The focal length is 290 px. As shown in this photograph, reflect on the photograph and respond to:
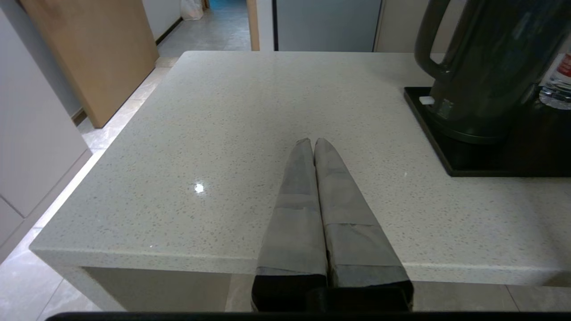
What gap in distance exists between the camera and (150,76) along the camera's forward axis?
7.353 ft

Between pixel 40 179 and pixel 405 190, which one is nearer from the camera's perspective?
pixel 405 190

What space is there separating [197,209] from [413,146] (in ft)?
1.108

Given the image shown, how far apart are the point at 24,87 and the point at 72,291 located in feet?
2.747

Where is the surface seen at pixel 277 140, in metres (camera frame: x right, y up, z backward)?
(-0.012, 0.040, -0.473)

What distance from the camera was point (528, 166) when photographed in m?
0.404

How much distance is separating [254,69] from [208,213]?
39.3cm

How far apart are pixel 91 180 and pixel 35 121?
1146mm

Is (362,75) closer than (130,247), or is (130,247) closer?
(130,247)

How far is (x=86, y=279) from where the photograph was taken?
0.379 meters

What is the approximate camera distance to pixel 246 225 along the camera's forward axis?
0.357 metres

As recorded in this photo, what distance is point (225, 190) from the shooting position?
39.9 cm

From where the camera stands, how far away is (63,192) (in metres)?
1.374

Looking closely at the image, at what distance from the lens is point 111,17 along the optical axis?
177.6 centimetres

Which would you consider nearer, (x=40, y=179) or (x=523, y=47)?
(x=523, y=47)

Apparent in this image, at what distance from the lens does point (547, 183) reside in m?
0.396

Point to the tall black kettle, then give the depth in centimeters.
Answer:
(486, 72), 38.3 centimeters

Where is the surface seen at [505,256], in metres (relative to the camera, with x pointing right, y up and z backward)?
(0.245, -0.102, -0.319)
